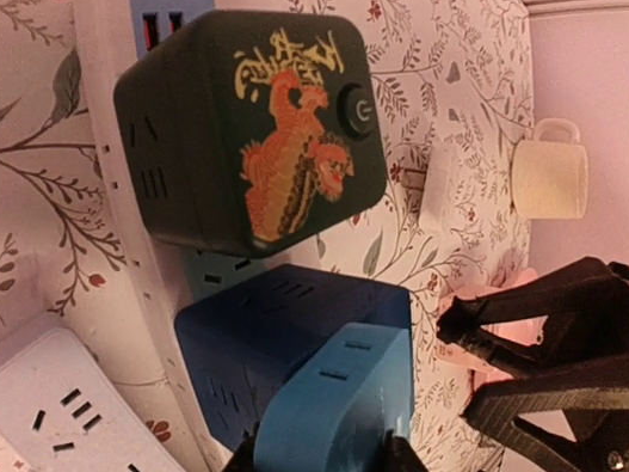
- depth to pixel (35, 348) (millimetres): 102
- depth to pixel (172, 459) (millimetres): 138
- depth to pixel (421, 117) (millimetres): 292
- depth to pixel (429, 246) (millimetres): 316
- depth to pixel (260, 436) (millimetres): 73
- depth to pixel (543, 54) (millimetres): 550
